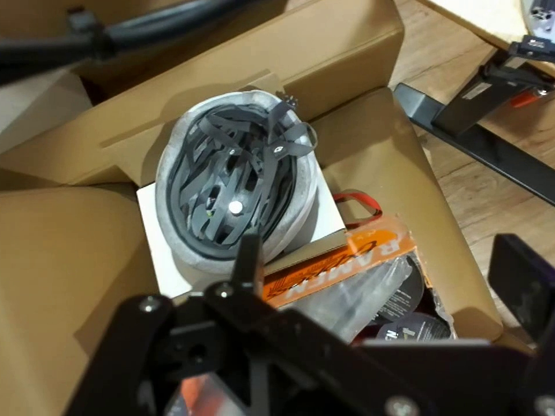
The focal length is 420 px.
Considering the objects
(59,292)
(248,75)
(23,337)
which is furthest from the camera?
(248,75)

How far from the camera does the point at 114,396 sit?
0.269 feet

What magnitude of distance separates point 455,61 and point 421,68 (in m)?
0.105

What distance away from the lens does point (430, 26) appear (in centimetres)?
132.2

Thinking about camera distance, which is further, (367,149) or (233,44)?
(367,149)

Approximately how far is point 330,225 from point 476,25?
32.9cm

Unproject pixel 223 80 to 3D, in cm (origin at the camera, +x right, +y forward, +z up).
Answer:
(-8.1, 64.5, 19.3)

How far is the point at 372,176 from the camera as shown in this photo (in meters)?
0.837

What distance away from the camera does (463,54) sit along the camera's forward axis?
129.6cm

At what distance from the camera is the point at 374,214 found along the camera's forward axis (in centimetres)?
81.7

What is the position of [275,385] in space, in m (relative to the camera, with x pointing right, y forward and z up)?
(0.000, 0.101, -0.042)

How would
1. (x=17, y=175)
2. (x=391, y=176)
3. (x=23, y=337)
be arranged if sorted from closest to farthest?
(x=23, y=337) < (x=17, y=175) < (x=391, y=176)

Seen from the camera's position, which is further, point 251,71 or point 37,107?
point 37,107

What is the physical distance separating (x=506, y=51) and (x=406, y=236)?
30.8 cm

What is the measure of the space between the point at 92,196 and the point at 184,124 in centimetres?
23.1

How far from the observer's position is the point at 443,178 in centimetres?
129.0

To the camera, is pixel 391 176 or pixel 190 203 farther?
pixel 391 176

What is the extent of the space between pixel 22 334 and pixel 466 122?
3.133 ft

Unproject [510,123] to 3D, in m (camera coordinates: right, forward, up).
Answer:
(0.704, 1.245, 0.254)

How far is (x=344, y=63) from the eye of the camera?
25.36 inches

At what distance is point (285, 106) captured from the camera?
0.562m

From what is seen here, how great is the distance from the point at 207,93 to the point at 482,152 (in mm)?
884

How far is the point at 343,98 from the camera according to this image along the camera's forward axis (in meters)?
0.835
